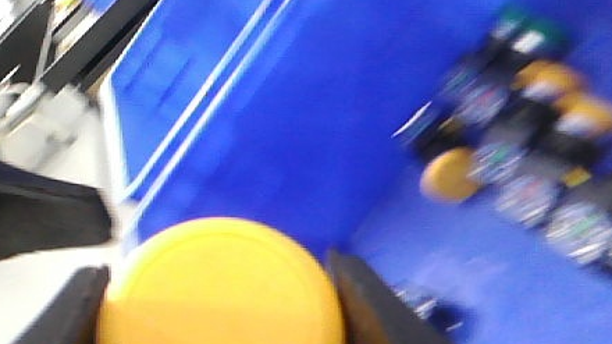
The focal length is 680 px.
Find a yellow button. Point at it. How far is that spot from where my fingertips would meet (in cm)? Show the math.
Where the fingertips would meet: pixel (223, 312), depth ≈ 11.7 cm
Yellow button: pixel (220, 341), depth ≈ 9.7 cm
Ahead = object depth - fingertip depth = 9.7 - 11.7 = -2.0 cm
Right of the fingertips ≈ -0.1 cm
Down from the fingertips ≈ -0.1 cm
Total distance = sqrt(ahead^2 + right^2 + down^2) = sqrt((-2.0)^2 + (-0.1)^2 + (-0.1)^2) = 2.0 cm
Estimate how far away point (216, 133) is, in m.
0.502
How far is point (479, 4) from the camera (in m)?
0.509
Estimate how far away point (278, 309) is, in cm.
9.9
